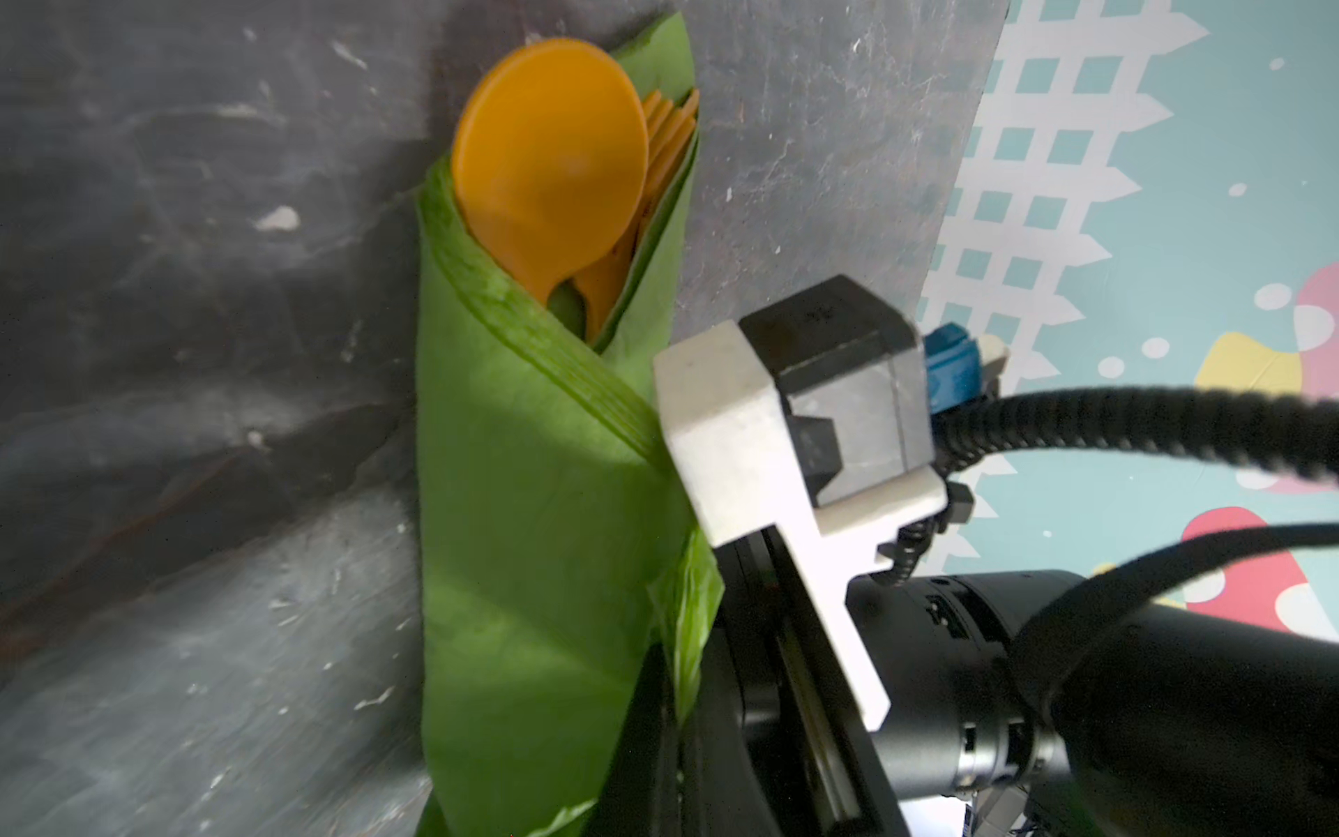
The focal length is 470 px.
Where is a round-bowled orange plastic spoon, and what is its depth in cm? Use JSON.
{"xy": [550, 144], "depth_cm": 9.4}
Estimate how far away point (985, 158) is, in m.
0.53
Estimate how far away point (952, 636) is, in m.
0.14
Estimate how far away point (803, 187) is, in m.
0.22
